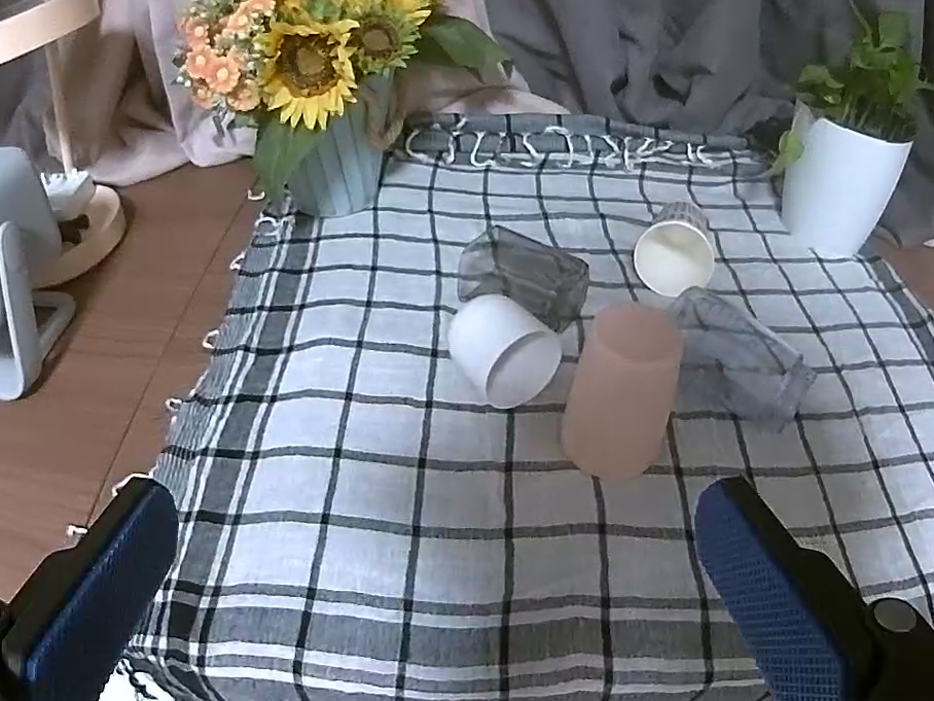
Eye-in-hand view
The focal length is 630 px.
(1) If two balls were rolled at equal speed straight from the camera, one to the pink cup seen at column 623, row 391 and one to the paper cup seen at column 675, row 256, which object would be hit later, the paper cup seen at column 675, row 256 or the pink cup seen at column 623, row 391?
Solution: the paper cup
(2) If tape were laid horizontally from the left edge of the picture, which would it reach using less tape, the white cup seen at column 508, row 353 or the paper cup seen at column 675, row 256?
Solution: the white cup
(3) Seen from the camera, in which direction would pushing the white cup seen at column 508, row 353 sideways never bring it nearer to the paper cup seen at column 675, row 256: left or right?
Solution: left
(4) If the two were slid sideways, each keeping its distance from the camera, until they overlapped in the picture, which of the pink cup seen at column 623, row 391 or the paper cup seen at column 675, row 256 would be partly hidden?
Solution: the paper cup
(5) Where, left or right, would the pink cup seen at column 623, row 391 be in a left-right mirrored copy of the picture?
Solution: left
